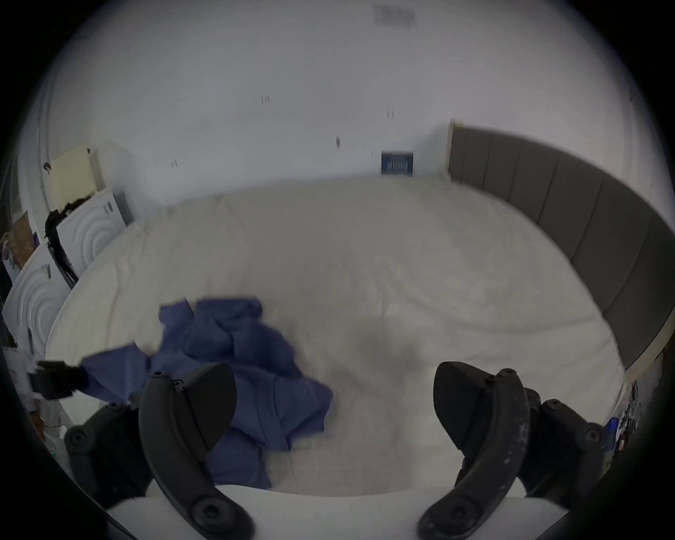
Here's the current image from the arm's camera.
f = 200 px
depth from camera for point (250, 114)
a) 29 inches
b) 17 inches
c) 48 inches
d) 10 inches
a)
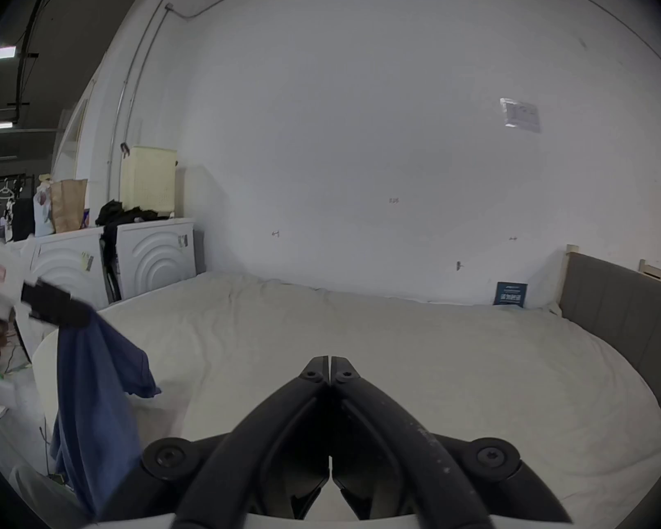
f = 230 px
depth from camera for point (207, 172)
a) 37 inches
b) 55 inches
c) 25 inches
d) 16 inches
b)
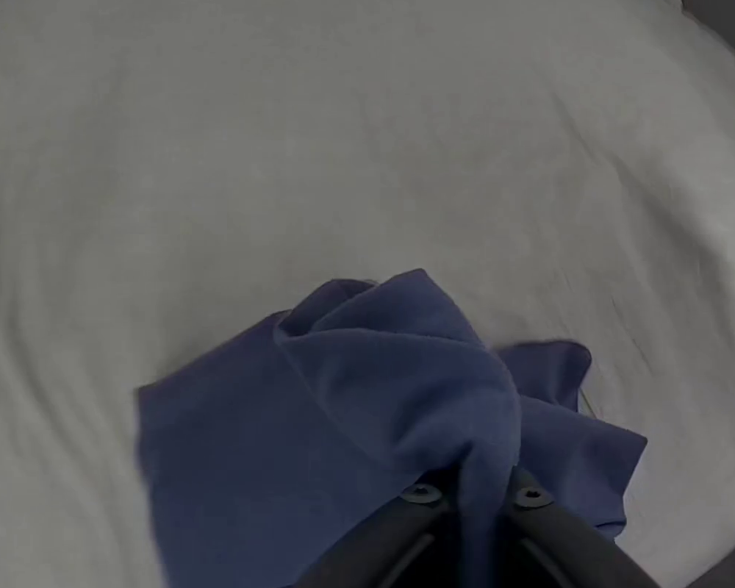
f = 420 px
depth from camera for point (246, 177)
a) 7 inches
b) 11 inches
b)
